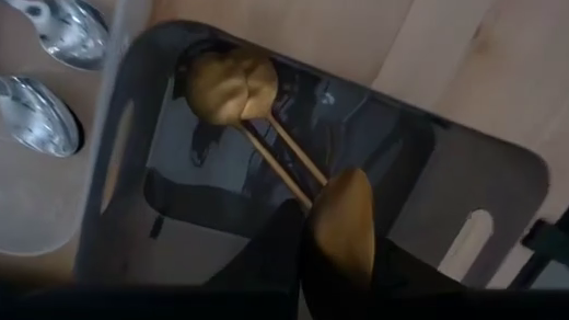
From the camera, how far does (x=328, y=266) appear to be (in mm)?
78

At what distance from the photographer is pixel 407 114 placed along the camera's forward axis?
9.27 inches

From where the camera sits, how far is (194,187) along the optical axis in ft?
0.76

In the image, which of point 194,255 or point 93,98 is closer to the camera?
point 93,98

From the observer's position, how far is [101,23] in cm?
17.4

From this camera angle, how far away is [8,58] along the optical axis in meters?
0.19

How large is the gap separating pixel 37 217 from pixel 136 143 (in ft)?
0.28

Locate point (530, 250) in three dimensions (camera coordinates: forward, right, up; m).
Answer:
(0.297, 0.206, -0.076)

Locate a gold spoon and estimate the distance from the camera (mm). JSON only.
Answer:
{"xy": [345, 223], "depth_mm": 78}

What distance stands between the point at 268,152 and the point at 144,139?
0.252 feet

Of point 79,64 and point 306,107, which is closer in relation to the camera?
point 79,64

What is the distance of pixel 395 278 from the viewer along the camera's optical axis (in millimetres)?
61

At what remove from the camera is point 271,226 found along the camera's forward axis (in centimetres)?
8.4

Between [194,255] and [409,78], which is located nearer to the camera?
[409,78]

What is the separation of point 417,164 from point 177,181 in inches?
6.48

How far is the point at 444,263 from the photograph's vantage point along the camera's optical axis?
0.29 meters

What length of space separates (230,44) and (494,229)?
24.6 centimetres

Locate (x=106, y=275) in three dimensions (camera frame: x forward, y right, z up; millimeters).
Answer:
(247, -125, -81)
